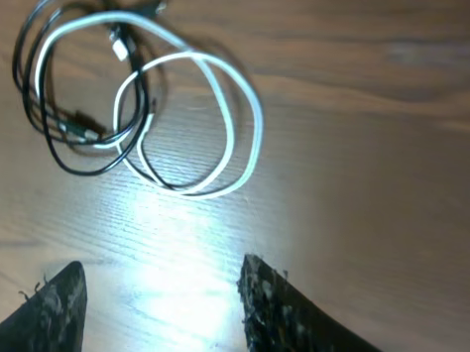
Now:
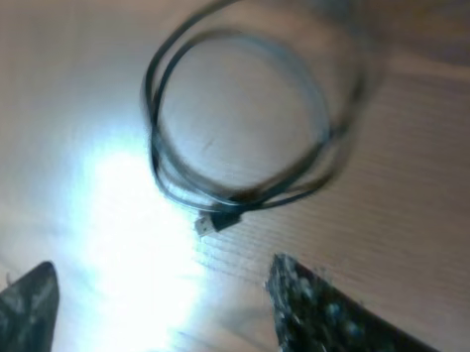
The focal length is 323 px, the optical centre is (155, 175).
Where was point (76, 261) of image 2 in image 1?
[124, 292]
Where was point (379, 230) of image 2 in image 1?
[369, 237]
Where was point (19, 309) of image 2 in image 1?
on the gripper
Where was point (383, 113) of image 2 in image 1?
[348, 144]
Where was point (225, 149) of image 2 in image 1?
[230, 186]
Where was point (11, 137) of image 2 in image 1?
[63, 197]
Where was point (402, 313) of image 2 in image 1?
[408, 308]
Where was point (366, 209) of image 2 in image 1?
[354, 221]
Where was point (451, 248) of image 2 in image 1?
[434, 245]
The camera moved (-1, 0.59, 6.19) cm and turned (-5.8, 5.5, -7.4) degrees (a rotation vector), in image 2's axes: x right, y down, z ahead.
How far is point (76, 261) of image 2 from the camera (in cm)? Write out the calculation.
Same point in image 1: (124, 292)
Lens distortion: small
Corrected for the turn = (124, 292) rotated by (5.8, -5.5, 7.4) degrees = (81, 251)
Shift in y = 251 - 261 = -10 px
Pixels from centre = 251 - 175 = 76 px
Depth = (focal length * move down - pixels from centre * move ahead) / shift = (323 * 0.59 - 76 * 6.19) / (-10) = (190.57 - 470.44) / (-10) = -279.87 / (-10) = 28.0 cm
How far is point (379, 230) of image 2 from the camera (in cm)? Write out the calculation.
Same point in image 1: (369, 237)
Lens distortion: small
Corrected for the turn = (369, 237) rotated by (5.8, -5.5, 7.4) degrees = (317, 224)
Shift in x = 317 - 379 = -62 px
Pixels from centre = 317 - 155 = 162 px
Depth = (focal length * move right - pixels from centre * move ahead) / shift = (323 * (-1) - 162 * 6.19) / (-62) = (-323 - 1002.78) / (-62) = -1325.78 / (-62) = 21.4 cm
